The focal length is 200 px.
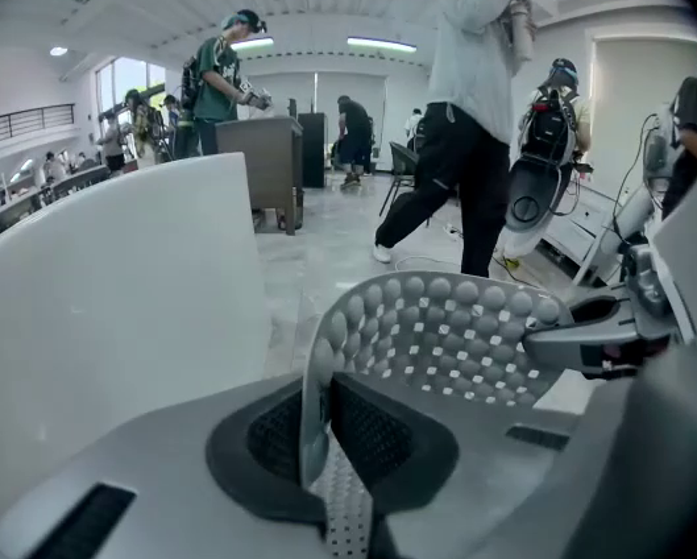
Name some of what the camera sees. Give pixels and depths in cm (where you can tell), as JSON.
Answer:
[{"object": "mat", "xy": [460, 332], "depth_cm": 17.0}, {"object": "tub wall", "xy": [78, 293]}]

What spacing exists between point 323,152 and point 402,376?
9.893 ft

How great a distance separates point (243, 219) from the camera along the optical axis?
0.401 metres

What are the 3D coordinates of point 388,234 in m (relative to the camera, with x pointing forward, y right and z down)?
(1.031, 0.210, -0.238)

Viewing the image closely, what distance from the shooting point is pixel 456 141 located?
1.934ft

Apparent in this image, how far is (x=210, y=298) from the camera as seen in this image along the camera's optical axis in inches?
10.85

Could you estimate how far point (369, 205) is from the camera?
2.132 meters

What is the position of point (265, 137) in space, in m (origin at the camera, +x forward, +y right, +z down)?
(0.942, -0.463, -0.827)

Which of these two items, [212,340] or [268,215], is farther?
[268,215]

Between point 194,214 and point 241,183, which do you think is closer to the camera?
point 194,214

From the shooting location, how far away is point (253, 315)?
1.616 ft

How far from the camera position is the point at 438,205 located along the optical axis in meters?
0.798

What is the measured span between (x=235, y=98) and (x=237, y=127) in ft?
1.077

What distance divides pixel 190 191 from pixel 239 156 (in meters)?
0.203

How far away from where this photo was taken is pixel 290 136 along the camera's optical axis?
969 millimetres

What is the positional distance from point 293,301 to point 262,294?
0.802 feet

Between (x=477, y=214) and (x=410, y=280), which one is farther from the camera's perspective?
(x=477, y=214)

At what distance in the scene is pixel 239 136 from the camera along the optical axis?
0.902 metres
